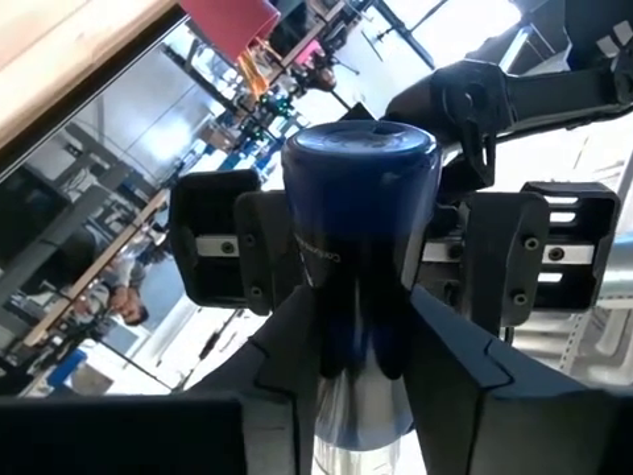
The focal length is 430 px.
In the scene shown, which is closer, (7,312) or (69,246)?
(7,312)

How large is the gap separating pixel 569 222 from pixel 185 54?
390.6 centimetres

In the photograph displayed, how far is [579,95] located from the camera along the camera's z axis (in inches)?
13.53

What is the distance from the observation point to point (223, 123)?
3707mm

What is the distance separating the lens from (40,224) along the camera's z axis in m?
2.410

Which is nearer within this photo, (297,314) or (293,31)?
(297,314)

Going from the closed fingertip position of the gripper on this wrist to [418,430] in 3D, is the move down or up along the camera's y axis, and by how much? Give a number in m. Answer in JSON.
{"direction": "down", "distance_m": 0.021}

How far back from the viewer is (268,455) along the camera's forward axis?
45 mm

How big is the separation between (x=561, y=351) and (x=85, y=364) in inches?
122.53

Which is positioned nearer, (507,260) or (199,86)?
(507,260)

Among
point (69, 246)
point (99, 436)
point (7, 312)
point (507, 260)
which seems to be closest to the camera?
point (99, 436)

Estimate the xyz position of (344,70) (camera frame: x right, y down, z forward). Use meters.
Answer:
(0.260, -1.523, 3.897)

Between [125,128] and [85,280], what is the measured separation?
1480 millimetres

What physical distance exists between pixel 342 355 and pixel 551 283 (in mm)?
140

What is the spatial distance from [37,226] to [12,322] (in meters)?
0.616

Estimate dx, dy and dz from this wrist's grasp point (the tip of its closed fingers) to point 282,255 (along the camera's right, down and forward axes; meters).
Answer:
(-0.026, -0.011, 0.056)

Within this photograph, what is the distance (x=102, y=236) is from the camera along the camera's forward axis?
9.321 feet

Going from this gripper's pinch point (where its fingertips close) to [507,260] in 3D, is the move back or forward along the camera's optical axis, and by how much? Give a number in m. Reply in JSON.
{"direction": "forward", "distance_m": 0.049}

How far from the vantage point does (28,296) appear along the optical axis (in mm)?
2610

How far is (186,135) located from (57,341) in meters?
1.880

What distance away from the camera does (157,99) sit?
140.99 inches

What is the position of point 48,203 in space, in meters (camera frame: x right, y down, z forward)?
(-1.514, -0.190, 2.441)

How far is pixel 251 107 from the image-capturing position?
3609 mm

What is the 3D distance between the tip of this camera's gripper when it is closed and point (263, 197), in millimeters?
79

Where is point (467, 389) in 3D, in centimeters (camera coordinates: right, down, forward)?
(2.2, 2.3, 6.3)

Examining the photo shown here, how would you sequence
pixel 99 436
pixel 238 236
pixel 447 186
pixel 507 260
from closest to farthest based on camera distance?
pixel 99 436 < pixel 507 260 < pixel 238 236 < pixel 447 186

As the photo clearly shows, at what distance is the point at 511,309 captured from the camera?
17.0 cm
